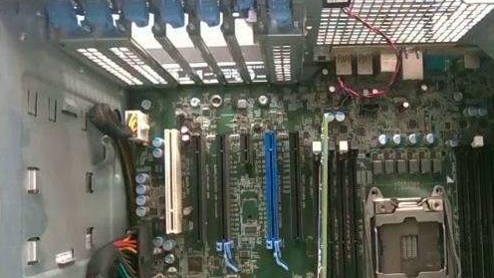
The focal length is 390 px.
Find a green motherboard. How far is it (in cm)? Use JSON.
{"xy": [217, 266], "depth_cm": 33.2}
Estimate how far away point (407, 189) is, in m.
0.340
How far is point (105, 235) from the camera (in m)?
0.293
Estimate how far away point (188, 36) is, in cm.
23.7
